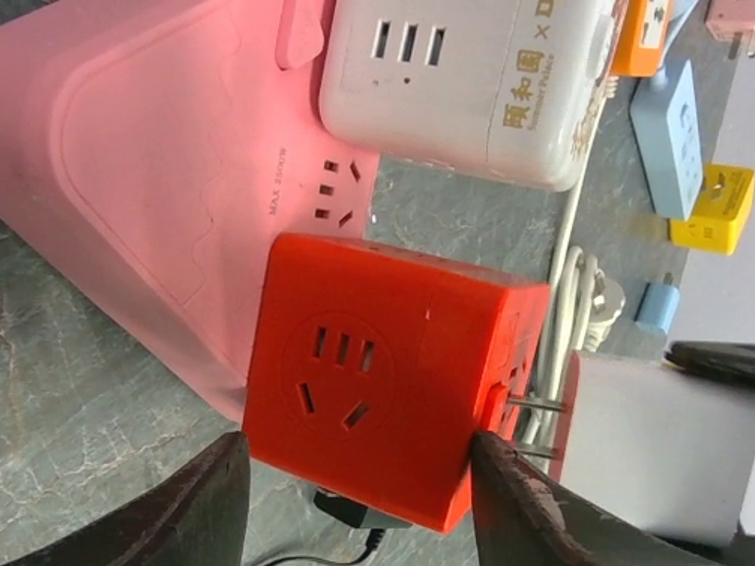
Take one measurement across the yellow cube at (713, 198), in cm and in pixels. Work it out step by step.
Real size ≈ 7.7 cm
Endpoints: (703, 249), (720, 165)
Size in the image = √((720 - 703)² + (249 - 165)²) = 86 px
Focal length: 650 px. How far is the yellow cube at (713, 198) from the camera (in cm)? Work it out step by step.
Distance = focal length · real size / size in the image = 650 · 7.7 / 86 = 58.2 cm
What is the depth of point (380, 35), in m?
0.14
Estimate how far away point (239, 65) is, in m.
0.13
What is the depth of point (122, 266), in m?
0.12
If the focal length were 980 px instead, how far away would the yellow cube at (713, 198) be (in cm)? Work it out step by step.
Distance = focal length · real size / size in the image = 980 · 7.7 / 86 = 87.7 cm
